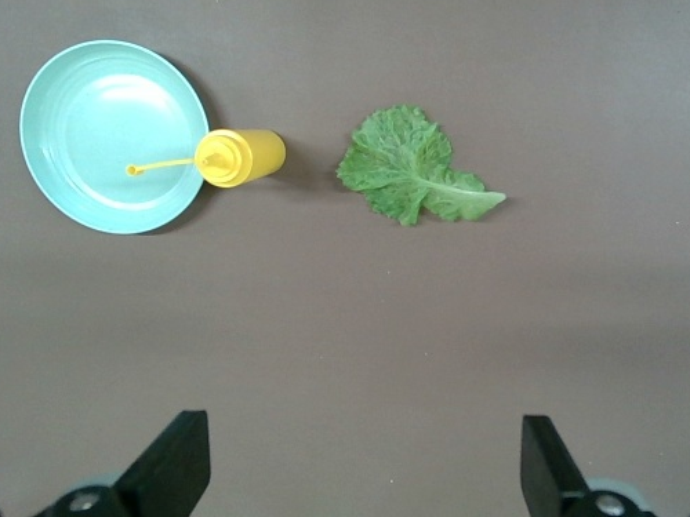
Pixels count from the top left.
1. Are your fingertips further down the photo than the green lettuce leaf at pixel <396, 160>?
yes
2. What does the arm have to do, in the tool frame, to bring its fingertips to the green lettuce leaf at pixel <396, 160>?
right: 0.6 centimetres, then up: 8.8 centimetres, then forward: 41.0 centimetres
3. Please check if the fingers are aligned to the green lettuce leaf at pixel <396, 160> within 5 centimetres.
no
